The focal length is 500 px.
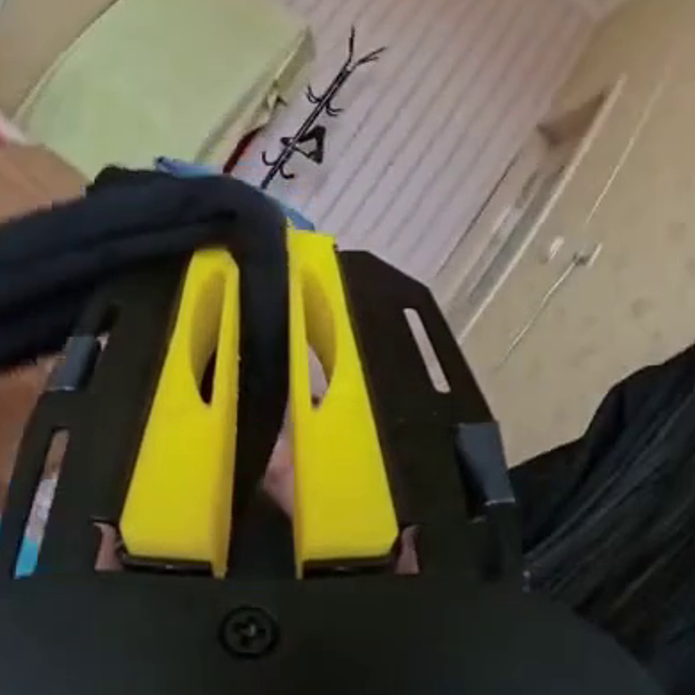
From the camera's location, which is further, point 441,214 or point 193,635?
point 441,214

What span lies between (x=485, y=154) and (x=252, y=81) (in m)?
1.57

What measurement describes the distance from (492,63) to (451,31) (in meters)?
0.34

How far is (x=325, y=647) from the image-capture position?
0.05m

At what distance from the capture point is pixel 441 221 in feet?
10.38

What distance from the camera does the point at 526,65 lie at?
9.450 feet

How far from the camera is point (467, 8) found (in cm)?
277.2

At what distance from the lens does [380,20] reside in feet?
9.08

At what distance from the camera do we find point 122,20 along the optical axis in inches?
86.86

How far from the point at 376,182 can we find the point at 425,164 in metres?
0.33

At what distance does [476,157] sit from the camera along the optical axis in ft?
10.00

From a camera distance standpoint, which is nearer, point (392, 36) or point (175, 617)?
point (175, 617)

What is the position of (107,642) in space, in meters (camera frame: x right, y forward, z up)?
(-0.026, 0.049, -0.035)

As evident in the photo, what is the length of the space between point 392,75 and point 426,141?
0.47 m

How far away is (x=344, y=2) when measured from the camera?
2721 millimetres

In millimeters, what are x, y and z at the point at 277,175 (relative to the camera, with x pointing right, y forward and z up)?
(-400, 2778, 988)

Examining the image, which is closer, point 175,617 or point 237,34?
point 175,617

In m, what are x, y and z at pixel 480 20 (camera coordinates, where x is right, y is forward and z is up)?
(0.945, 2.796, 2.075)

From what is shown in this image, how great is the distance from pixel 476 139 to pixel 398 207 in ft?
2.24

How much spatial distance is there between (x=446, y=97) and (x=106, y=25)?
2.14m

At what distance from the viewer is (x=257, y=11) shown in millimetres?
2351
